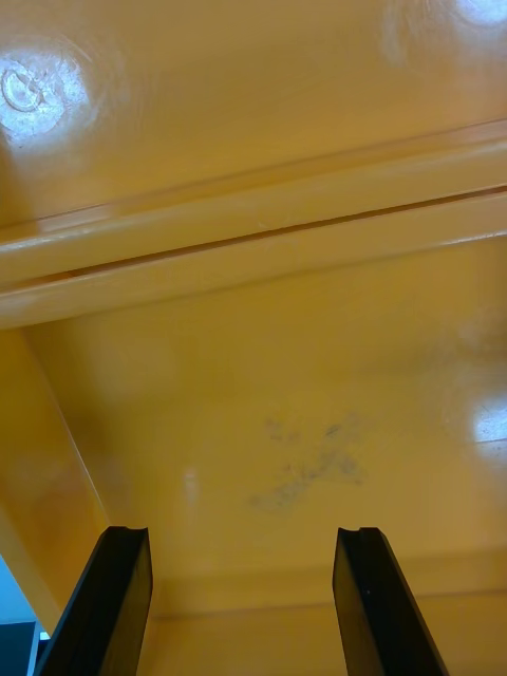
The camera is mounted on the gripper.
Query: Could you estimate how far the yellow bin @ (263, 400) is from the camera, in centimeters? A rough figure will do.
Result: 24 cm
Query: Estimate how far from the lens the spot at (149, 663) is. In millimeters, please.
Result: 298 mm
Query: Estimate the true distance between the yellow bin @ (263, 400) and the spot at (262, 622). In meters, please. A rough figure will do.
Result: 0.19 m
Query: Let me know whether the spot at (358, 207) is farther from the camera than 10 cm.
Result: Yep
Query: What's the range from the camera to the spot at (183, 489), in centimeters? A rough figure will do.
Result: 27 cm
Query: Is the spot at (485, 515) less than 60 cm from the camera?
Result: Yep
